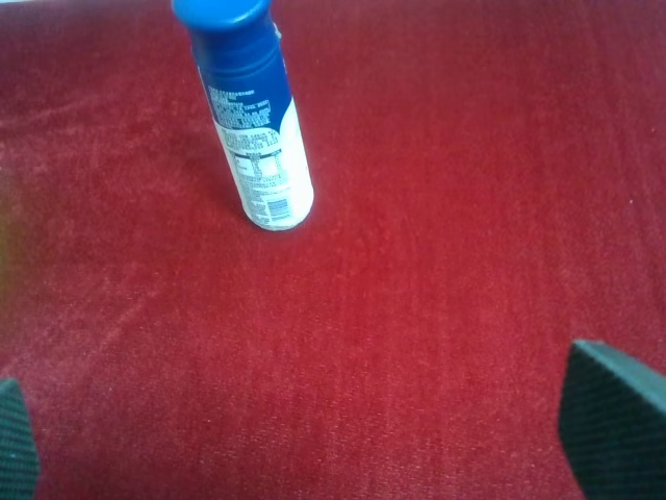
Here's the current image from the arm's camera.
Prompt: The bottle seen at x=255, y=126 — depth?
Response: About 37 centimetres.

Prompt: I need to know which is nearer the camera, the point at x=387, y=213 or the point at x=447, y=24.
Response: Should be the point at x=387, y=213.

Prompt: Is the point at x=475, y=48 more distant from the camera than 90 centimetres?
Response: No

Prompt: Depth estimate for the point at x=564, y=251, please.
Response: Roughly 43 centimetres from the viewpoint.

Prompt: For this image, determine the depth of the point at x=39, y=371.
Response: The depth is 42 centimetres.

